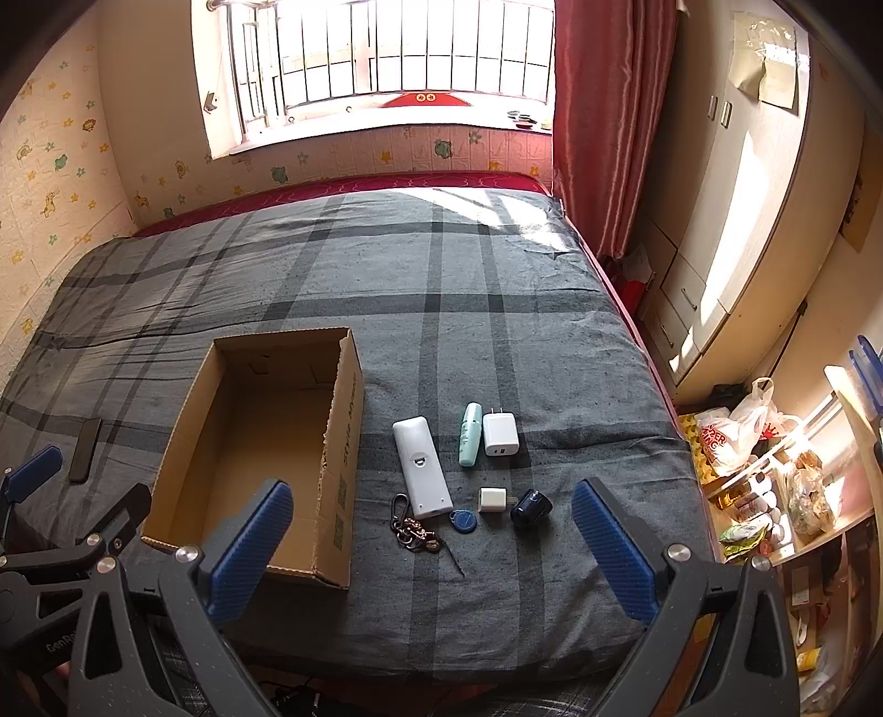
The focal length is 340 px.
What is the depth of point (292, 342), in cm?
42.7
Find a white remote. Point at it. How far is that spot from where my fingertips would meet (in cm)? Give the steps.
Where the fingertips would meet: at (438, 476), depth ≈ 12.9 cm
White remote: at (424, 479), depth ≈ 39.5 cm
Ahead = object depth - fingertip depth = 39.5 - 12.9 = 26.6 cm
Right of the fingertips ≈ -1.4 cm
Down from the fingertips ≈ 7.9 cm
Total distance = √(ahead² + right² + down²) = √(26.6² + (-1.4)² + 7.9²) = 27.8 cm
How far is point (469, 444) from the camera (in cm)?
41.7
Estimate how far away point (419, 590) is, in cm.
31.9
